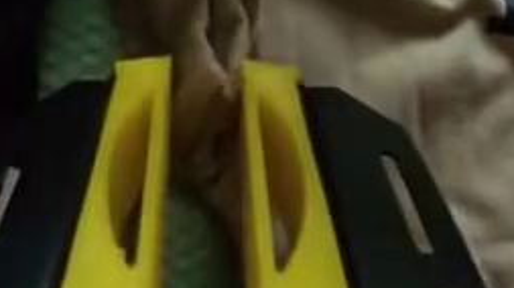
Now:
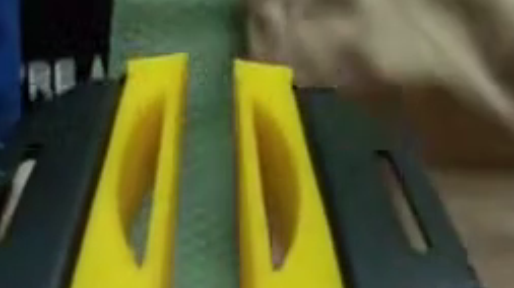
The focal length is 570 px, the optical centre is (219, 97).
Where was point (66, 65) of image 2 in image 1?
out of view
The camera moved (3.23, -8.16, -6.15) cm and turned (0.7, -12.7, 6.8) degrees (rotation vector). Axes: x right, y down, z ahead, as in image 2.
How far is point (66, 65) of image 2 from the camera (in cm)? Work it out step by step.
Same point in image 1: out of view, so can't triangulate
Estimated depth ≈ 21.2 cm
